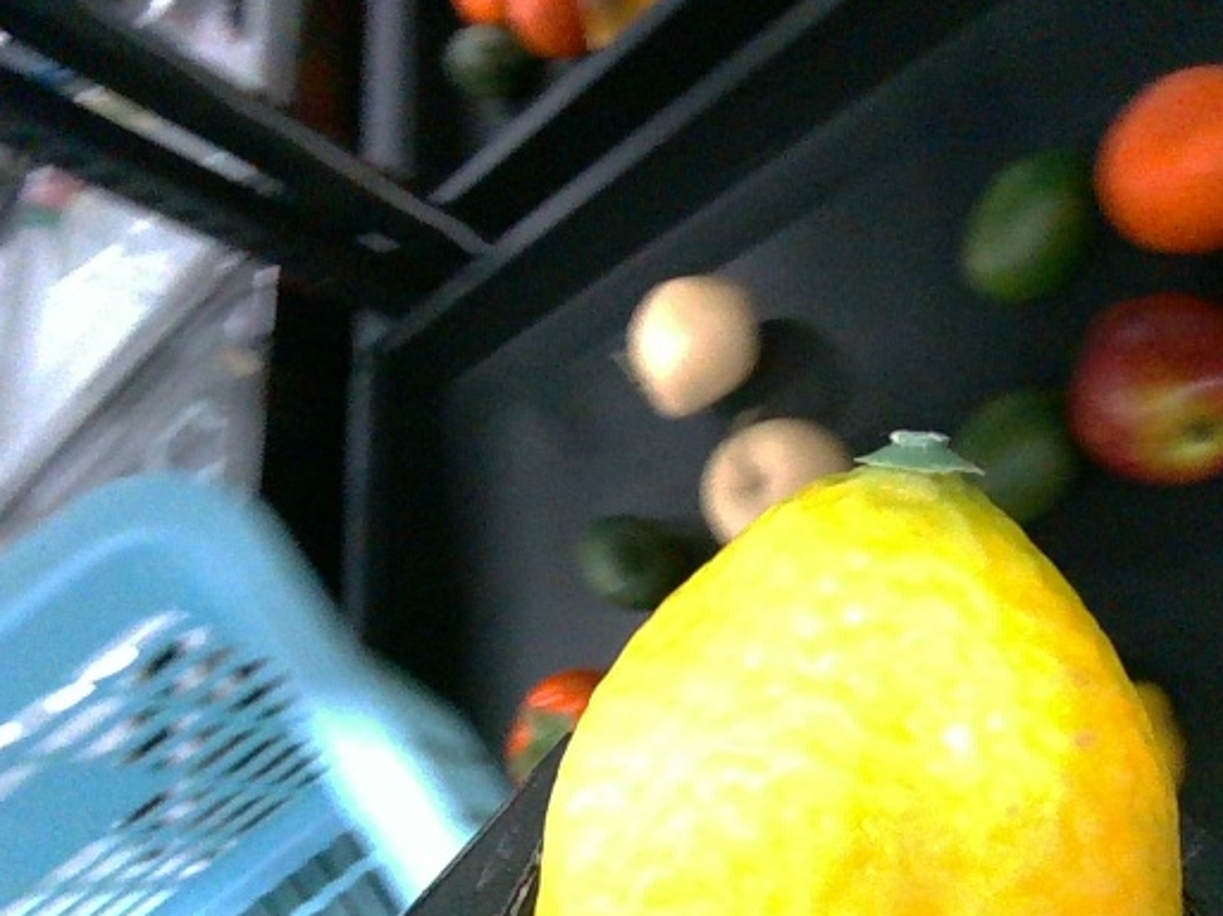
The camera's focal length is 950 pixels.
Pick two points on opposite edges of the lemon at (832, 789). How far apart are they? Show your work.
True size ≈ 4.7 cm
Endpoints: (554, 789), (1176, 789)
Apparent size = 1176 - 554 = 622 px
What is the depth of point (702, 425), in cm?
63.5
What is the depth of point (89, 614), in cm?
25.3
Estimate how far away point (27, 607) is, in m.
0.242
